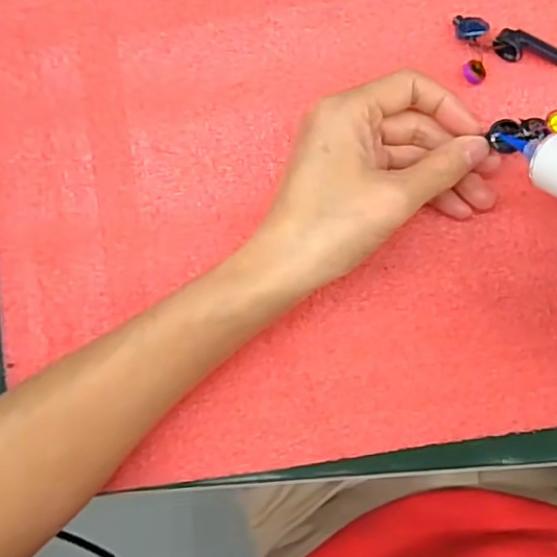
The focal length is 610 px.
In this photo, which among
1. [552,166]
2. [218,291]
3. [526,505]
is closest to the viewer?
[552,166]

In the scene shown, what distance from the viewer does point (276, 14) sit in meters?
0.301

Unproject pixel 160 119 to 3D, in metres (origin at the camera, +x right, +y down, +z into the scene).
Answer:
(-0.056, -0.079, 0.314)

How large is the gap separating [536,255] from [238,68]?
175 millimetres

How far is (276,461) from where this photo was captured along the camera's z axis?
31.3 centimetres

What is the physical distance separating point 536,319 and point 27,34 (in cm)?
28.5

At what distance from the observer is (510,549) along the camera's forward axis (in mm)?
297

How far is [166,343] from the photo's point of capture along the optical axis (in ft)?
0.863

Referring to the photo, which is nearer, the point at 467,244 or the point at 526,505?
the point at 467,244

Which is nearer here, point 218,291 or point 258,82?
point 218,291

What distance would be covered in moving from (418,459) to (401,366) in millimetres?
53

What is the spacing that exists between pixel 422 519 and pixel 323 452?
7.8 cm

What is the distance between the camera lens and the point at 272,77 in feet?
0.996

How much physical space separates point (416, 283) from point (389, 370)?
0.045 meters

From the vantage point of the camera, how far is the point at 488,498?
34.8 cm

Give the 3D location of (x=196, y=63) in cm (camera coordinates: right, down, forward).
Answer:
(-3.9, -10.7, 31.0)

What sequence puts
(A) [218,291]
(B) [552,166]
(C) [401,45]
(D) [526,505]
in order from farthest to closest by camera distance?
(D) [526,505] > (C) [401,45] > (A) [218,291] > (B) [552,166]

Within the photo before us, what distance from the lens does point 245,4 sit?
0.993 ft

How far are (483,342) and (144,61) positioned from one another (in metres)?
0.217

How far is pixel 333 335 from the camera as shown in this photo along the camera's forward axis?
1.001ft

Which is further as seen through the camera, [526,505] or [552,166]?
[526,505]

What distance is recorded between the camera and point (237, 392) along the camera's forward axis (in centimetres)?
31.6

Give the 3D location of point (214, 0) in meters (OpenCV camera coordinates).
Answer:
(-0.031, -0.137, 0.305)
